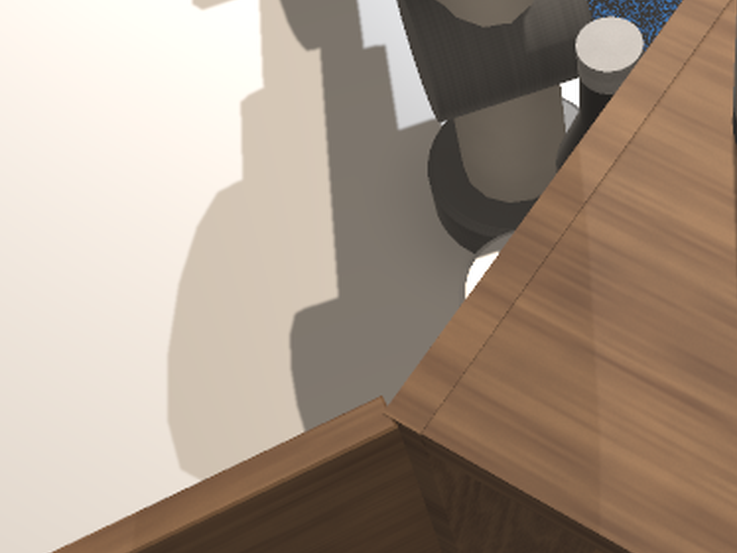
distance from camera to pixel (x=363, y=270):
1009 mm
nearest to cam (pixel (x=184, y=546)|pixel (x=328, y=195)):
Pixel (x=184, y=546)
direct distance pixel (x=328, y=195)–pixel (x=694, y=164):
432 mm
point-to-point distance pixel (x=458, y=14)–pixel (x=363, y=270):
209 mm
